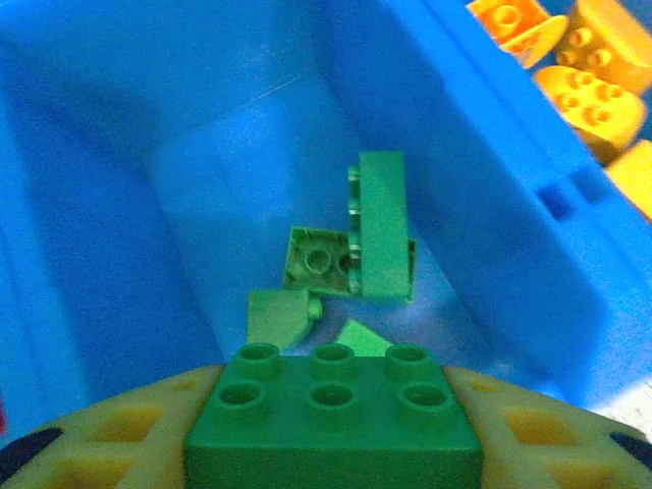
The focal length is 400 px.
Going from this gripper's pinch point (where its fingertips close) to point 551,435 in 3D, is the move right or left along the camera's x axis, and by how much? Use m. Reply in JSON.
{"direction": "right", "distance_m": 0.038}

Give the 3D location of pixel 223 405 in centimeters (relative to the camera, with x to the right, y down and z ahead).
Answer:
(-1.8, 2.8, 6.8)

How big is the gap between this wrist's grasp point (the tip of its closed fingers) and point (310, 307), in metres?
0.09

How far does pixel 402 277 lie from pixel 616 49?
0.557 feet

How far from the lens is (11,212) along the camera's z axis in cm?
12.3

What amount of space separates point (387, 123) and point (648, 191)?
12.4 centimetres

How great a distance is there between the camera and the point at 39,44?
0.529 ft

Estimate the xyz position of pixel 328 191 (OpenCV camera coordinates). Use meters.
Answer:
(0.001, -0.031, 0.230)

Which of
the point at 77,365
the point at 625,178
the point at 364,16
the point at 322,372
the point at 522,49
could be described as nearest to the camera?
the point at 322,372

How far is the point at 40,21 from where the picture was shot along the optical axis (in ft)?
0.51

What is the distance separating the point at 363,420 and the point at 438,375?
0.92 inches

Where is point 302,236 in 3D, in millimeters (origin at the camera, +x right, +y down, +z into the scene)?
(-12, -4, 205)

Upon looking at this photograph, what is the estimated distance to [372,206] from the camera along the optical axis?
16.7cm

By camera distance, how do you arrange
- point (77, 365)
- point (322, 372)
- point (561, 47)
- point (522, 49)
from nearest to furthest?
point (322, 372), point (77, 365), point (522, 49), point (561, 47)

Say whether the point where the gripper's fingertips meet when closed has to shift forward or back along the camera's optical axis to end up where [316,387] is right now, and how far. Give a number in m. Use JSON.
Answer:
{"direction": "back", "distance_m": 0.020}

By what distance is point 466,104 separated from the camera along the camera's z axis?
0.383 ft

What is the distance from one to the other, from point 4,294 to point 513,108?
0.16 meters

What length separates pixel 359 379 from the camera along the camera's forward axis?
0.271 ft

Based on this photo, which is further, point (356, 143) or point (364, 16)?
point (356, 143)

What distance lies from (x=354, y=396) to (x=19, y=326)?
0.339 ft

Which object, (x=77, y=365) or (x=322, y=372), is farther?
(x=77, y=365)

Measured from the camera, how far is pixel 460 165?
5.33 inches

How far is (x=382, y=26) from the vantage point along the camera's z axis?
14.2 cm

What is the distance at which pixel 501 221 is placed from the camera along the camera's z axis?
127 millimetres

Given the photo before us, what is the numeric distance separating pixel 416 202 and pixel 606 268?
0.10 m

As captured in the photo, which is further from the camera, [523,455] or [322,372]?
[322,372]

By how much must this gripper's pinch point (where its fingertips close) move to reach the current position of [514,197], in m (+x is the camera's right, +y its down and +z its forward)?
(0.053, -0.048, 0.020)
